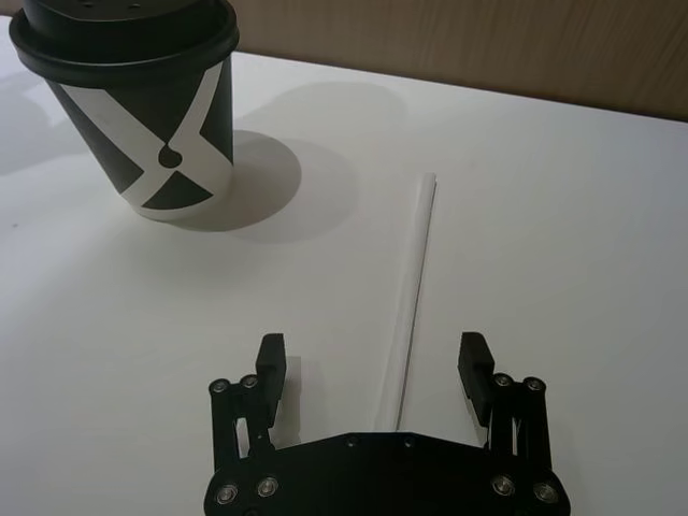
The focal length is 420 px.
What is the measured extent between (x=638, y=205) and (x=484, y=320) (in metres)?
0.155

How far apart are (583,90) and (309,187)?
245mm

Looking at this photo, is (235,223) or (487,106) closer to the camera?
(235,223)

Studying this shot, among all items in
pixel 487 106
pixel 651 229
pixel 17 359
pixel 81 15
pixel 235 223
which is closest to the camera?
pixel 81 15

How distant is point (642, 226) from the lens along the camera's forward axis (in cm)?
26.5

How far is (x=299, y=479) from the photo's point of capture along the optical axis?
0.105 meters

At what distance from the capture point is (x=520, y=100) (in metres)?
0.344

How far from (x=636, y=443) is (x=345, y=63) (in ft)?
1.070

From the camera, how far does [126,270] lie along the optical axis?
215 mm

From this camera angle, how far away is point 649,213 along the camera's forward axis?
0.897 feet

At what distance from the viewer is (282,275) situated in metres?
0.220

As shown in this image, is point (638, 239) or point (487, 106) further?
point (487, 106)

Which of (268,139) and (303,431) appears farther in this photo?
(268,139)

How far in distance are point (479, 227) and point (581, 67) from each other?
179mm

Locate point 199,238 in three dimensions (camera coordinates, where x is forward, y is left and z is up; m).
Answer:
(0.231, 0.080, 0.011)

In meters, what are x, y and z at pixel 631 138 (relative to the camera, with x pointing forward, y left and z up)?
(0.326, -0.222, 0.094)

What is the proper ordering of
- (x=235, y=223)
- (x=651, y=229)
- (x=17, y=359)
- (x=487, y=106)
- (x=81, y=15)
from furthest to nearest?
(x=487, y=106), (x=651, y=229), (x=235, y=223), (x=17, y=359), (x=81, y=15)

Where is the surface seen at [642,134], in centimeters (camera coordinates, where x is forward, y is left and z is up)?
(32.8, -23.3, 9.7)

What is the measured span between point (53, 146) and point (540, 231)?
31.2cm

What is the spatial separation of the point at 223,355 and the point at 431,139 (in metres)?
0.207

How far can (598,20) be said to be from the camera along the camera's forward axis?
297 mm

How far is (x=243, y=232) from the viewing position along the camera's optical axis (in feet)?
0.776

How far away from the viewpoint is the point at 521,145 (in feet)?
1.008
